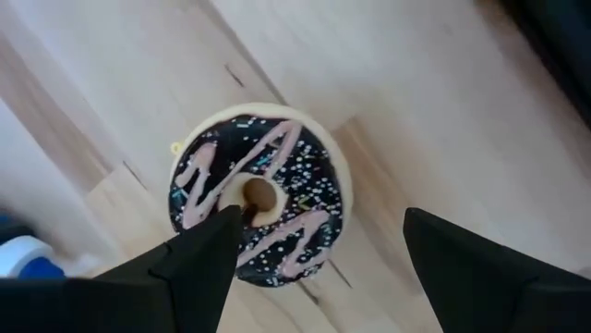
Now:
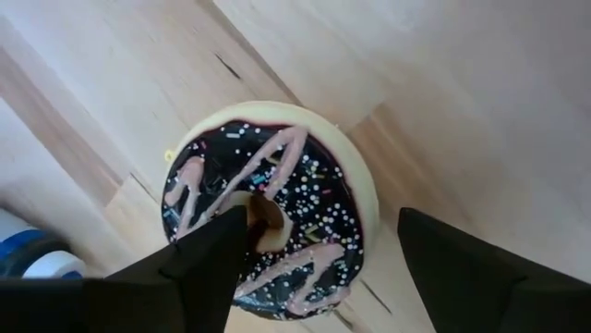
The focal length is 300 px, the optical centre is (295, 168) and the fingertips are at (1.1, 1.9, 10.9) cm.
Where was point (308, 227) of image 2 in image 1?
[301, 198]
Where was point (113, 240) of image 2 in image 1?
[89, 225]
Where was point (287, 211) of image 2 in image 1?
[284, 186]
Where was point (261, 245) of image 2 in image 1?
[256, 222]
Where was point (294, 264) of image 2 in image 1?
[287, 230]
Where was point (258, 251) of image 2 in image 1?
[254, 226]
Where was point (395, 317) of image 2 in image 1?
[354, 292]
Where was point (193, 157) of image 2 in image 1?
[206, 143]
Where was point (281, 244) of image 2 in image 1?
[275, 217]
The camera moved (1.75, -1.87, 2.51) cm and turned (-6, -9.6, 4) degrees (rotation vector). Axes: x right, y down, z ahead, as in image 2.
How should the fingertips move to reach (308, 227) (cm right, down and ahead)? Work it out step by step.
In image 1: (301, 198)
Lens distortion: small
Corrected for the turn = (301, 198) rotated by (6, 9.6, -4) degrees = (353, 164)
Disparity in y = 164 - 227 = -63 px
Pixels from centre = 164 - 168 = -4 px
Depth = (focal length · move down - pixels from centre · move ahead) / disparity = (300 · (-1.87) - (-4) · 2.51) / (-63) = (-561 - (-10.04)) / (-63) = -550.96 / (-63) = 8.7 cm
Right of the camera = (x - centre x) · depth / focal length = (308 - 295) · 8.7 / 300 = 0.4 cm
Down from the camera = (y - centre y) · depth / focal length = (227 - 168) · 8.7 / 300 = 1.7 cm
Offset = (right, down, depth) - fingertips = (0.4, 1.7, 8.7) - (1.1, 1.9, 10.9) = (-0.7, -0.2, -2.2) cm
Between the fingers? yes
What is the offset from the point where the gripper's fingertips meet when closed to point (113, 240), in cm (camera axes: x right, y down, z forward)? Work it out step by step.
In image 1: (89, 225)
Lens distortion: small
Corrected for the turn = (89, 225) rotated by (6, 9.6, -4) degrees = (161, 200)
Disparity in x = 161 - 113 = 48 px
Pixels from centre = 161 - 295 = -134 px
Depth = (focal length · move right - pixels from centre · move ahead) / disparity = (300 · 1.75 - (-134) · 2.51) / 48 = (525 - (-336.34)) / 48 = 861.34 / 48 = 17.9 cm
Right of the camera = (x - centre x) · depth / focal length = (113 - 295) · 17.9 / 300 = -10.9 cm
Down from the camera = (y - centre y) · depth / focal length = (240 - 168) · 17.9 / 300 = 4.3 cm
Offset = (right, down, depth) - fingertips = (-10.9, 4.3, 17.9) - (1.1, 1.9, 10.9) = (-12.0, 2.4, 7.0) cm
Between the fingers? no
